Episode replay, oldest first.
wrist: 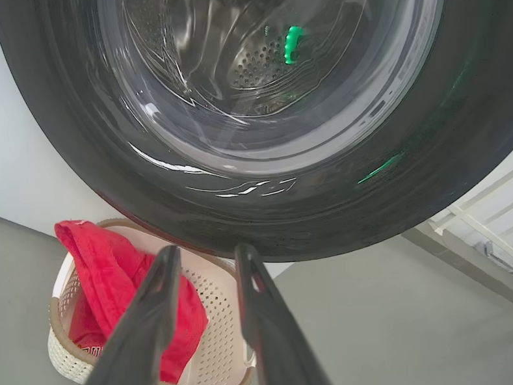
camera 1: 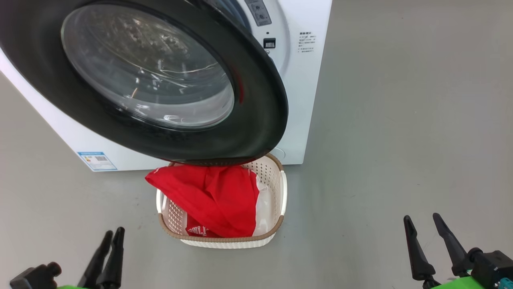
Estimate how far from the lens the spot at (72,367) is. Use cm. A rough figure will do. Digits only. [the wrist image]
35
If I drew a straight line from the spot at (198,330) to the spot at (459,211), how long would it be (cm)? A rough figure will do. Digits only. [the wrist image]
151
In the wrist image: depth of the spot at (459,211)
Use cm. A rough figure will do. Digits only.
159
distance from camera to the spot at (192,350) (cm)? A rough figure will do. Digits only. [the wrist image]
49
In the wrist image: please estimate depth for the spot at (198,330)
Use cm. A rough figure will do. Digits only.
50
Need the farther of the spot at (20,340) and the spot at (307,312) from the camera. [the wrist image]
spot at (307,312)
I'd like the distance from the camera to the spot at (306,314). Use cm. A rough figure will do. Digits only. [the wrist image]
86
